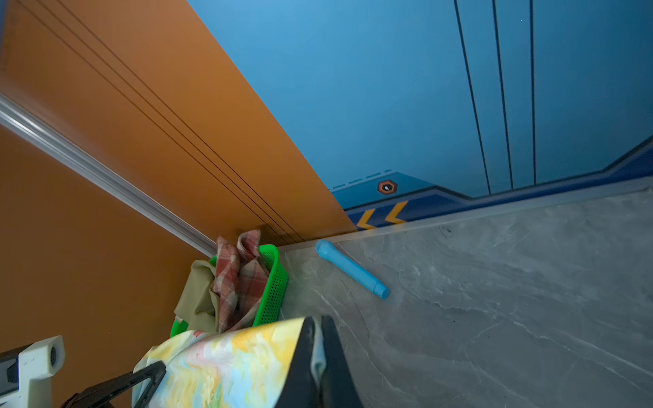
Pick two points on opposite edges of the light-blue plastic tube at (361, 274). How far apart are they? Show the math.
Real span: about 22.3 cm
Edges: (316, 243), (388, 293)
Apparent span = sqrt((388 - 316)^2 + (293 - 243)^2) = 88 px
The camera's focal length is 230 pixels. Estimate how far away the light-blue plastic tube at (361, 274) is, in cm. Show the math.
Depth = focal length * real span / apparent span = 230 * 22.3 / 88 = 58.3 cm
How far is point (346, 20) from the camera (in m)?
0.322
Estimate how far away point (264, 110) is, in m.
0.451
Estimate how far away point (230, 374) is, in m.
0.193
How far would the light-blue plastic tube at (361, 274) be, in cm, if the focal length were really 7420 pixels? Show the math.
Depth = focal length * real span / apparent span = 7420 * 22.3 / 88 = 1880.3 cm
